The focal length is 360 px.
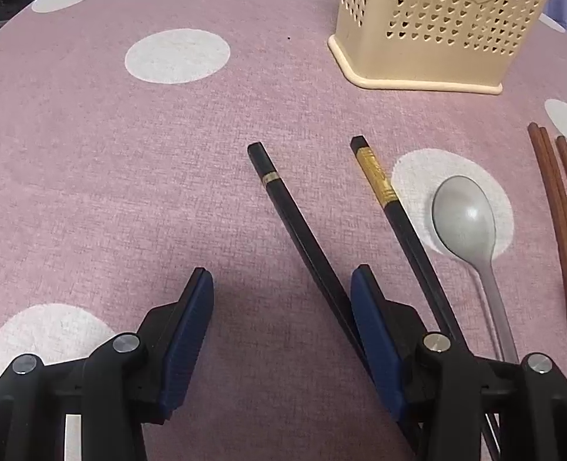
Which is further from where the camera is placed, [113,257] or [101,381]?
[113,257]

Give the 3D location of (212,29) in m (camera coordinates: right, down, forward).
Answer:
(-0.052, -0.142, 0.226)

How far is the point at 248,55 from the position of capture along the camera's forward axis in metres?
0.211

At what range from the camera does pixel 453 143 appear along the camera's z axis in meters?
0.187

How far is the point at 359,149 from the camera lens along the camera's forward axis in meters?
0.168

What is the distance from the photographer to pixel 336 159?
171 mm

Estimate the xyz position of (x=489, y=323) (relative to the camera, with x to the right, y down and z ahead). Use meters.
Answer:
(0.087, 0.042, 0.133)

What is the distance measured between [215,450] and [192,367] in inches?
1.37

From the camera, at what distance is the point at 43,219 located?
13.6 centimetres

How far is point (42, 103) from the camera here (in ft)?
0.568

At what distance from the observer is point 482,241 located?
142 mm

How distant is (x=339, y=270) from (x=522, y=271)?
0.093 m

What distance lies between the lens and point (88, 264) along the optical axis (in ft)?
0.424

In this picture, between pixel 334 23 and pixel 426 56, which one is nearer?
pixel 426 56

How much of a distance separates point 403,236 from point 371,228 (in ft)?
0.048

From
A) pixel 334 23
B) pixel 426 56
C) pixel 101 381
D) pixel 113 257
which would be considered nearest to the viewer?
pixel 101 381

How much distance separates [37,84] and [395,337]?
0.244 m

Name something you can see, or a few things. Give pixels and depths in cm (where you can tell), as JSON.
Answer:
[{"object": "gold band", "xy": [376, 177]}, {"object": "grey spoon", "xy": [467, 223], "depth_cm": 14.3}]
